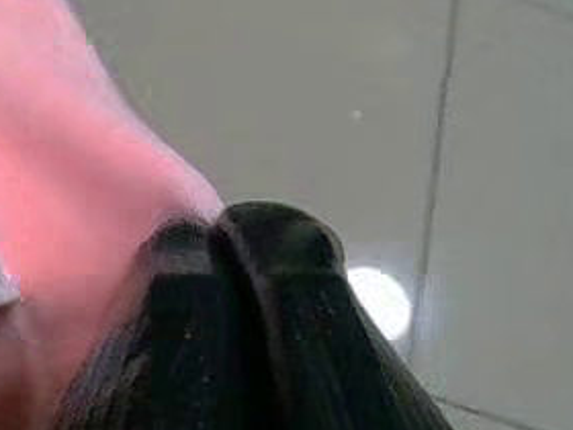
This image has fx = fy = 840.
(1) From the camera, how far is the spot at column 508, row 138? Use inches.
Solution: 39 in
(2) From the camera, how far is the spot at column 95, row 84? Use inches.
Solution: 5 in
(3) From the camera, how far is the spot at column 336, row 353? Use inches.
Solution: 3 in
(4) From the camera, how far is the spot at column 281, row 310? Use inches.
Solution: 3 in
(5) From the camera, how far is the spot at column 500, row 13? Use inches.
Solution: 43 in
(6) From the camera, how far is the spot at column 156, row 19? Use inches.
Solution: 36 in
